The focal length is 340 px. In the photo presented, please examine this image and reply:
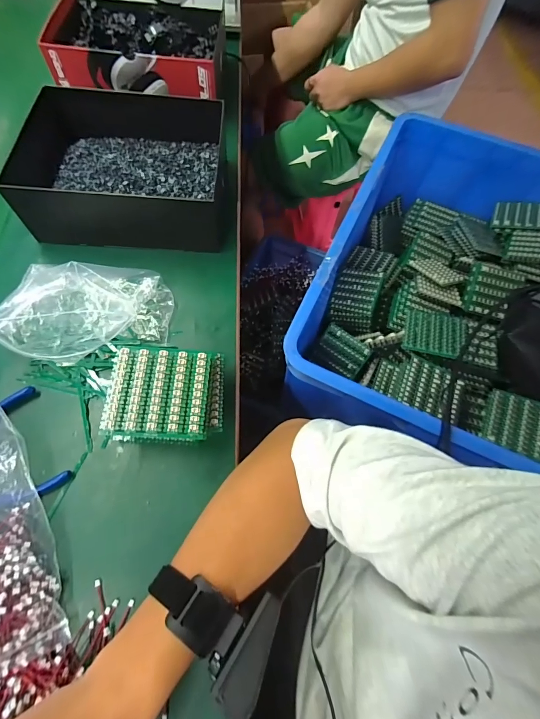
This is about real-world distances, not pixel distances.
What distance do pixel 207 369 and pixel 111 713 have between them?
0.235m

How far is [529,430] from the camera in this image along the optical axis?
455 mm

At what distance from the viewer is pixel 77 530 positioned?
0.316 m

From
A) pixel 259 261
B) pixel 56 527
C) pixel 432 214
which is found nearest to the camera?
pixel 56 527

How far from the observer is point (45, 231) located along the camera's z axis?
40.8 centimetres

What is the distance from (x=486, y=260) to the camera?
2.160 ft

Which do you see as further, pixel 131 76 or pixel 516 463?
pixel 131 76

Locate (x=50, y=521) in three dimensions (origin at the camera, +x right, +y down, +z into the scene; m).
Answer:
(-0.199, 0.145, 0.315)

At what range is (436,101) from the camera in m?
0.734

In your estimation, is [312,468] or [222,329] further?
[222,329]

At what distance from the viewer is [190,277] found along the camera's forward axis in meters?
0.433

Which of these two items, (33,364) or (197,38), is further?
(197,38)

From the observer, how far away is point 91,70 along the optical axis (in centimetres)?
47.3

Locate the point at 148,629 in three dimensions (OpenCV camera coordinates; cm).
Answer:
(-8.5, 18.7, 24.8)

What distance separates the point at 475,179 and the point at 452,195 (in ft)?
0.169

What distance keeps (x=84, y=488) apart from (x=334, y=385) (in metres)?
0.293

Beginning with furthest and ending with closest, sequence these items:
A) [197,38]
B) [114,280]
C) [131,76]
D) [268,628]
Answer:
[197,38] → [131,76] → [114,280] → [268,628]

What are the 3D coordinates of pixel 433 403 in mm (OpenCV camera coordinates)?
(223, 57, 472)

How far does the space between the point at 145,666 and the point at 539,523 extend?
252mm

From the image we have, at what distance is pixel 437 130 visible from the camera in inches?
26.49

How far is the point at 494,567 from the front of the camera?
0.179 meters

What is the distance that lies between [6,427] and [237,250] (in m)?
0.318

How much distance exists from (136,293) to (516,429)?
511mm
